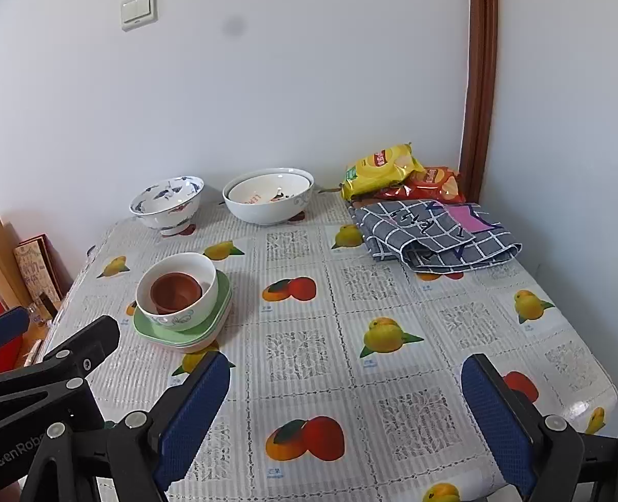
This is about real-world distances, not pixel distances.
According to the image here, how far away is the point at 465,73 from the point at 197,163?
0.720 meters

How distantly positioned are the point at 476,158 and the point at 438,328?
569 mm

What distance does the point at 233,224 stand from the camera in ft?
2.216

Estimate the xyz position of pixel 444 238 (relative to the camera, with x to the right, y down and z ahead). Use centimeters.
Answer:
(23.7, -2.3, 52.4)

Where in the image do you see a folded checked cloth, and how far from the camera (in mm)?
(437, 236), 529 mm

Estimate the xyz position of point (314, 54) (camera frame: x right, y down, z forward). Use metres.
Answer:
(0.001, -0.448, 0.623)

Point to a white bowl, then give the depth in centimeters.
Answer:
[201, 287], 42.5 centimeters

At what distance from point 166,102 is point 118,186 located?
0.849ft

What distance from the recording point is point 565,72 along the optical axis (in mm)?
384

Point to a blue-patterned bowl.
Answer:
[167, 203]

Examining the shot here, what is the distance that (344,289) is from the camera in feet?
1.580

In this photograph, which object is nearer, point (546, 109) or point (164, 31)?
point (546, 109)

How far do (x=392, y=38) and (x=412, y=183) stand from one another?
0.363 metres

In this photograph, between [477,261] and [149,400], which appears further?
[477,261]

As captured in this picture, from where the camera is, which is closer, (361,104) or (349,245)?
(349,245)

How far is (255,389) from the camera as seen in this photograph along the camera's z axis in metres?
0.349

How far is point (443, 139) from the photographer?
2.496 ft

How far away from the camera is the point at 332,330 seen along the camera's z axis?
41.9 cm

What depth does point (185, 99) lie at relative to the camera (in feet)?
2.107

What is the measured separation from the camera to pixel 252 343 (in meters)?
0.408
